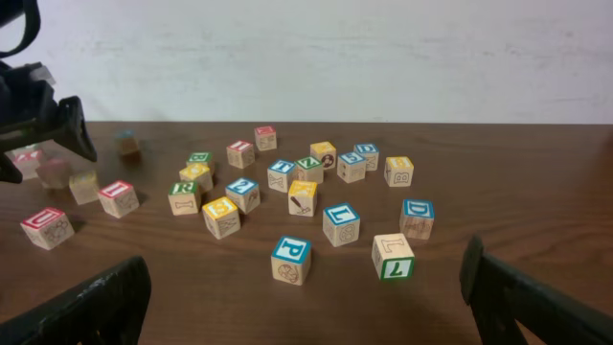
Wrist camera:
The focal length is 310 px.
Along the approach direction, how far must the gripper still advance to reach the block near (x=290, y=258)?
15.1 centimeters
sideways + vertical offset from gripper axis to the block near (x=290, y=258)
left by 1.3 centimeters / down by 11.7 centimeters
